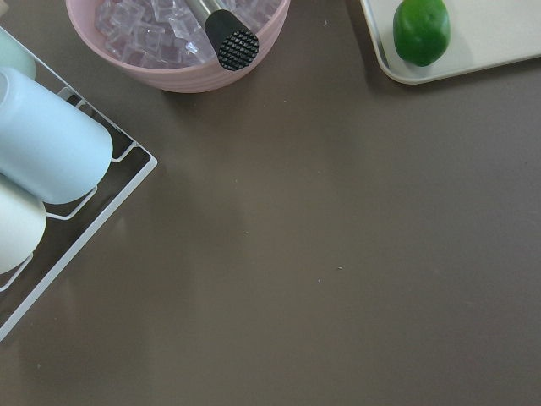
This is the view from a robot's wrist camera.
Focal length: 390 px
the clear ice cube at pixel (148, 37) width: 3 centimeters
